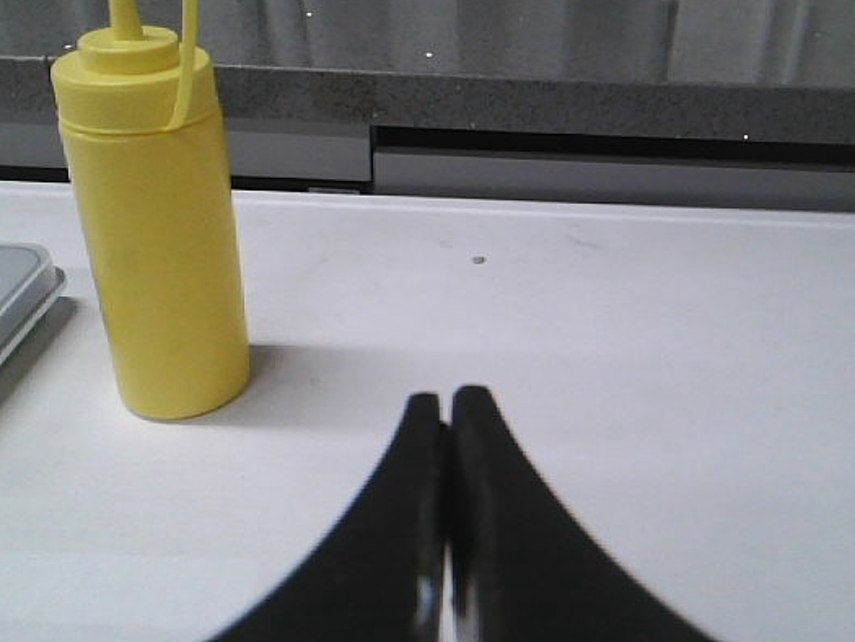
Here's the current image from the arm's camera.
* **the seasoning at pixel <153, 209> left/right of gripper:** left
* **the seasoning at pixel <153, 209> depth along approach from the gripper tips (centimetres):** 20.5
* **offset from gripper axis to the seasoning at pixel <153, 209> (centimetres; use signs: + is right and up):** (-12.2, -3.3)
